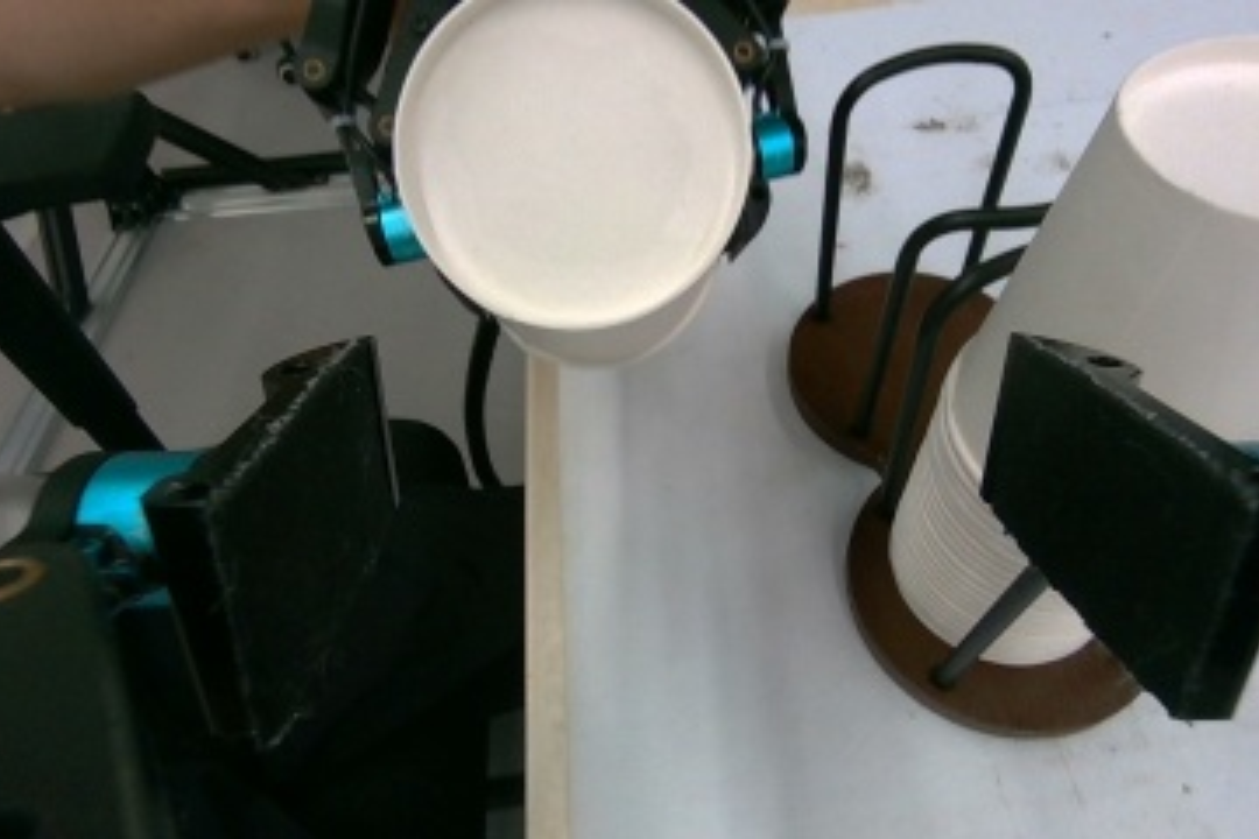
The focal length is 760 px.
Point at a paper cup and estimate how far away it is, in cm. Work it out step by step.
Location: (575, 145)
Edge pixels: (400, 181), (746, 181)
Apparent size = 746 − 400 = 346 px
Real size ≈ 5.2 cm
Distance = focal length × real size ÷ apparent size = 760 × 5.2 ÷ 346 = 11.4 cm
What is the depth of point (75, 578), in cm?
6.2
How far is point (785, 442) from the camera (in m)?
0.33
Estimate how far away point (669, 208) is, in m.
0.12
